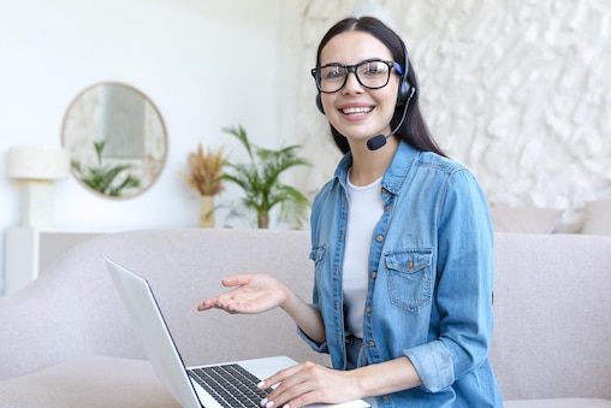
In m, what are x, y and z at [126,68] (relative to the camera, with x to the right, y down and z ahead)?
(-1.31, -1.00, 5.45)

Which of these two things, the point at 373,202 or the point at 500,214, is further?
the point at 500,214

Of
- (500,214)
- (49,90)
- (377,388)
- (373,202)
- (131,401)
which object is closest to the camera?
(377,388)

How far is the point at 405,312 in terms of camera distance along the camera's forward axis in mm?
1349

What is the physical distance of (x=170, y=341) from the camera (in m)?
1.18

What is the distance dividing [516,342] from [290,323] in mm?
639

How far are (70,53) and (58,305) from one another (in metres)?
3.30

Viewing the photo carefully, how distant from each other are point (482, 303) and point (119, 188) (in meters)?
4.40

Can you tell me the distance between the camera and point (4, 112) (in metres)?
4.81

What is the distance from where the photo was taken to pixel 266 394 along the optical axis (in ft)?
4.50

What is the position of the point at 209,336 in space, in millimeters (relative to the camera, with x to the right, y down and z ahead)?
(-286, 396, 2213)

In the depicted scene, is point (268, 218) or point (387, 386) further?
point (268, 218)

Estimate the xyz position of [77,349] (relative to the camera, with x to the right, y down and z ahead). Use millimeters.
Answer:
(-692, 442, 2253)

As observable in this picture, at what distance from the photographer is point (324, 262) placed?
1.54 m

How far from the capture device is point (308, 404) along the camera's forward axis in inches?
49.2

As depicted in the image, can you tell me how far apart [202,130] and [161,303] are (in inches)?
148

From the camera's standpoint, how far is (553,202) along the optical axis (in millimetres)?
4274

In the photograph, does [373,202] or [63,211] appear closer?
[373,202]

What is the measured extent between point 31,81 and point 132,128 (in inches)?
31.4

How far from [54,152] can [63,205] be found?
539 mm

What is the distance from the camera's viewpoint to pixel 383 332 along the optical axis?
4.55 feet

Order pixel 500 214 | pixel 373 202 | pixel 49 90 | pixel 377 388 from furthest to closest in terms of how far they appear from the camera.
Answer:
pixel 49 90, pixel 500 214, pixel 373 202, pixel 377 388

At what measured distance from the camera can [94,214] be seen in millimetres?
5192
